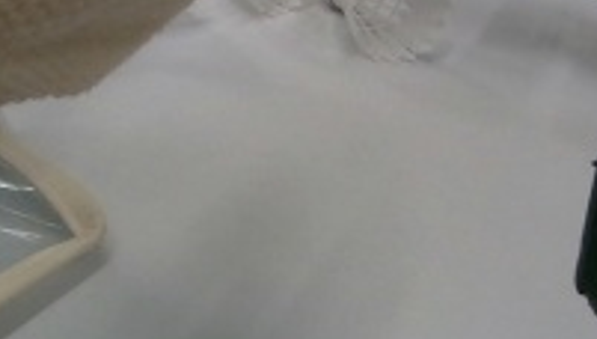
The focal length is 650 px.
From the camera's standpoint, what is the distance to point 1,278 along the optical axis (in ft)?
0.52

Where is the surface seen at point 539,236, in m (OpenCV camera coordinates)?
(0.091, 0.025, 0.263)

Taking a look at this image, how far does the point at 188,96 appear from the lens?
0.27 metres

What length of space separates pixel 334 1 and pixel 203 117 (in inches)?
6.27

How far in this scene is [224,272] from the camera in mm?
196

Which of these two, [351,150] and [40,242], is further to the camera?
[351,150]

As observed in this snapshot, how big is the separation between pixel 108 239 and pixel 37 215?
0.02m

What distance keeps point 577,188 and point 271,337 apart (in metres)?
0.18

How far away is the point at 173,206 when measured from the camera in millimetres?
212

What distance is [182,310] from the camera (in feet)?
0.59

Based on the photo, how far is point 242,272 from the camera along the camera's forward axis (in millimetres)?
198

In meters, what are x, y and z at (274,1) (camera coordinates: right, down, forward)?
(-0.015, -0.100, 0.378)

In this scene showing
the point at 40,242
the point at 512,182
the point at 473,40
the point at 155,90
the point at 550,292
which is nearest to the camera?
the point at 40,242

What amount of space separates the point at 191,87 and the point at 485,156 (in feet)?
0.44

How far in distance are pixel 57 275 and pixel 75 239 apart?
1.1cm

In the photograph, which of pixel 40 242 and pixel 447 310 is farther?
pixel 447 310

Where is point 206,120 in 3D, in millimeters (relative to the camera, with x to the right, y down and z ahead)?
(-38, -20, 259)

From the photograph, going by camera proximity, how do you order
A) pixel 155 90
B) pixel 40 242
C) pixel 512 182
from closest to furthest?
pixel 40 242 → pixel 155 90 → pixel 512 182

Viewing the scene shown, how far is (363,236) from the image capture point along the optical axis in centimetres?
23.0

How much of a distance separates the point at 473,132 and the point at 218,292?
0.17m

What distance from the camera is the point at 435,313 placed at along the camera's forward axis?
210 millimetres

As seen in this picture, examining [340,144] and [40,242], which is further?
[340,144]

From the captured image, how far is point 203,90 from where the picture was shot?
0.28 meters
